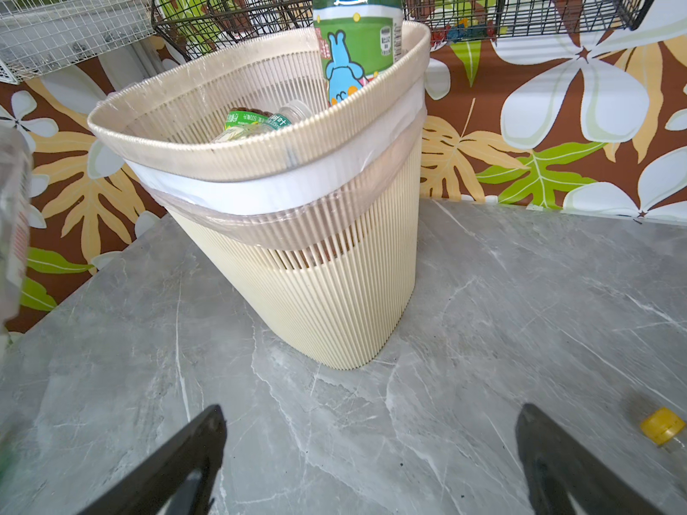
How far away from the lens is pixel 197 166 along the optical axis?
16.3 centimetres

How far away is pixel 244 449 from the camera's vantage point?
0.342 metres

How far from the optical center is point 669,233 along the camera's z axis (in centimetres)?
39.5

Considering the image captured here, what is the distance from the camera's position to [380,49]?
19.6 centimetres

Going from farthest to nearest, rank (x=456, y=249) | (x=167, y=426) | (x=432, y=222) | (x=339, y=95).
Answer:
(x=432, y=222) > (x=456, y=249) > (x=167, y=426) > (x=339, y=95)

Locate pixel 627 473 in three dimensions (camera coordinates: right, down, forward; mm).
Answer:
(264, 187, 247)

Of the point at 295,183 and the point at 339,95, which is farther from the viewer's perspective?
the point at 339,95

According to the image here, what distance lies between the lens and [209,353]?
17.34 inches

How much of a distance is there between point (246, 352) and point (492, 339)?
13.32 inches

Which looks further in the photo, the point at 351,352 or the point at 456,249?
the point at 456,249

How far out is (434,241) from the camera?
48.8cm

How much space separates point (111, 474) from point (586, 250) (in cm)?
68.3

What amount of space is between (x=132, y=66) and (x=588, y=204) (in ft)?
3.122

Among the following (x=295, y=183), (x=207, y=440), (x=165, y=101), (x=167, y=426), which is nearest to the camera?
(x=207, y=440)

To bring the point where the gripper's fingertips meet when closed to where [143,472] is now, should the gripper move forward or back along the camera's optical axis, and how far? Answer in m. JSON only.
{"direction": "back", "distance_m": 0.023}

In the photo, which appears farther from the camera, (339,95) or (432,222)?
(432,222)

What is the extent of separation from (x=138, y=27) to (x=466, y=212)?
25.10 inches

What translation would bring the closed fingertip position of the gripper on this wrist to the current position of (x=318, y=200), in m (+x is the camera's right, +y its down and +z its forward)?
(-0.023, -0.084, 0.089)

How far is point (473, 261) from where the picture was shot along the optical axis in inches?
17.47

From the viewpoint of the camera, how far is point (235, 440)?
351 mm

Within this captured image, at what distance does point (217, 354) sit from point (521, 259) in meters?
0.474

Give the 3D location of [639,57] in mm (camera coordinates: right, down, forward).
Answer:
(375, -236, 333)

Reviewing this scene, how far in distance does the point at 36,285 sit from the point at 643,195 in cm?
107.9

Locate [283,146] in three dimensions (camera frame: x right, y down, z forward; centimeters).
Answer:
(-3.0, -5.3, 15.2)

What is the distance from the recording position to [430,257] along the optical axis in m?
0.467

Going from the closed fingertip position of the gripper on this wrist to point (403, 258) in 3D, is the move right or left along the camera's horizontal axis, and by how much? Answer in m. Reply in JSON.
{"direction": "right", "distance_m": 0.063}

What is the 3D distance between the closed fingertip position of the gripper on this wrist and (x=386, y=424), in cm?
26.3
